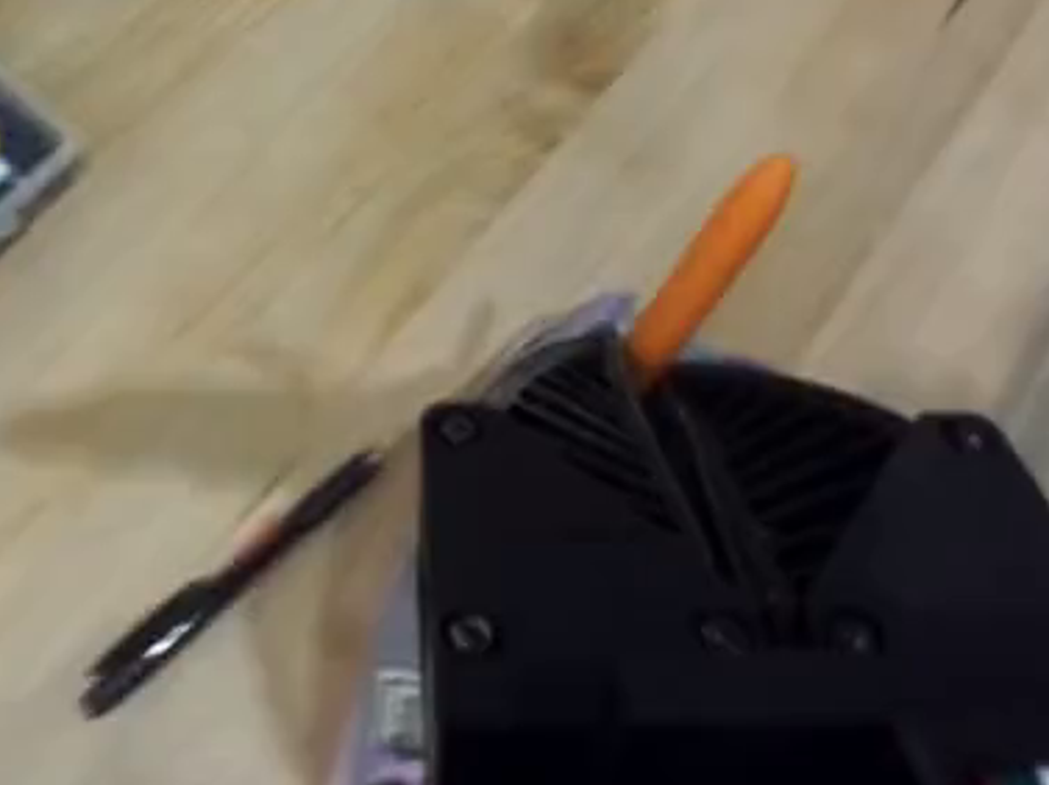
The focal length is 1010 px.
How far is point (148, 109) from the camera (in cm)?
40.9
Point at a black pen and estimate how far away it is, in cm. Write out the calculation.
Position in the image: (154, 638)
Opposite edges: (81, 706), (368, 451)
Size in pixels = sqrt((368 - 81)^2 + (706 - 451)^2) = 384 px
True size ≈ 13.0 cm
Distance from the camera = focal length * true size / size in pixels = 1010 * 13.0 / 384 = 34.2 cm
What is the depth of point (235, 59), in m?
0.421
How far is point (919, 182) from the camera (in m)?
0.457
